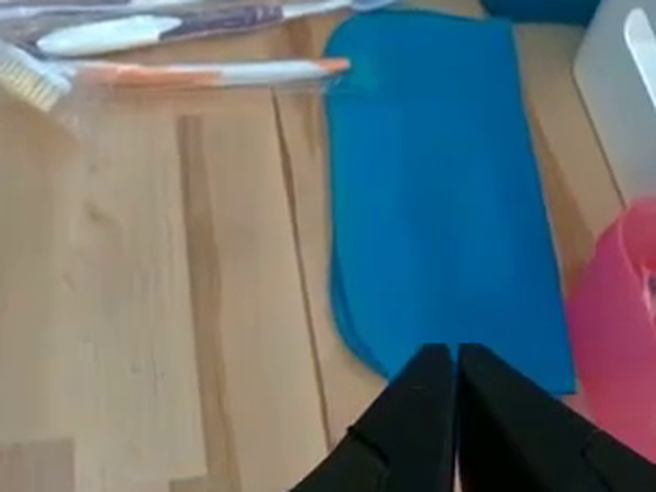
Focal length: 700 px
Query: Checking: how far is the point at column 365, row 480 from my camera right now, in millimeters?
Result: Roughly 65 millimeters.
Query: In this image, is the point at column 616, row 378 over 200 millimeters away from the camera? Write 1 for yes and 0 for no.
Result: 1
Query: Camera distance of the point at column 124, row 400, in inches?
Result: About 10.3 inches from the camera.
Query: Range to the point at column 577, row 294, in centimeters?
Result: Its depth is about 28.6 centimeters.
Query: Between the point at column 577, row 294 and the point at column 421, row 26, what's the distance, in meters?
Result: Looks like 0.160 meters.
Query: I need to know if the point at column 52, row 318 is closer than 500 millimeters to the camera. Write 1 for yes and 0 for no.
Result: 1
